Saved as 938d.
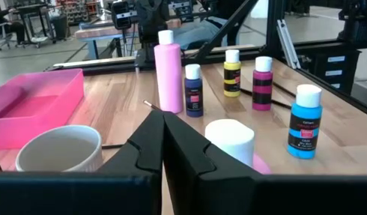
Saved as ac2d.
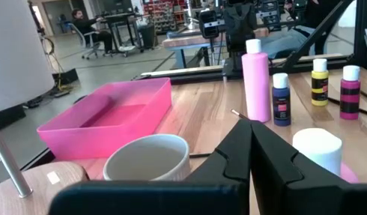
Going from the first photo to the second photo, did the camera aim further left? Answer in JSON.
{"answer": "yes"}
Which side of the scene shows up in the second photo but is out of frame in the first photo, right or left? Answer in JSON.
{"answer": "left"}
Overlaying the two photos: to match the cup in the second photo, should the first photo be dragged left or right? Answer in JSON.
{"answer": "right"}
